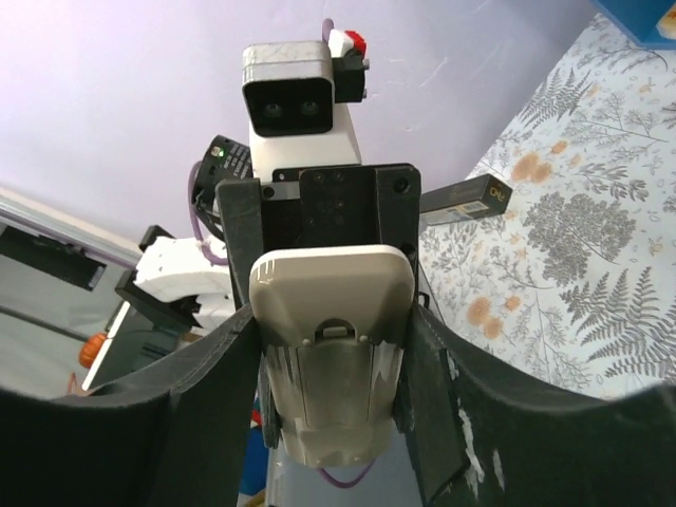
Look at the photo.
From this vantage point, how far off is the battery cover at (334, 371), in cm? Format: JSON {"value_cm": 14}
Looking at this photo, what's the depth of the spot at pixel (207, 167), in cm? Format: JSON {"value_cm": 28}
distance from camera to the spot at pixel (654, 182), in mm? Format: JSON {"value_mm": 400}
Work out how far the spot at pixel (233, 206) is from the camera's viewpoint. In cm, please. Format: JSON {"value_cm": 20}
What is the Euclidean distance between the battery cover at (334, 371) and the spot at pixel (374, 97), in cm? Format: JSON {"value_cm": 62}
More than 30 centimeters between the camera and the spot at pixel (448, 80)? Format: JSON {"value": true}
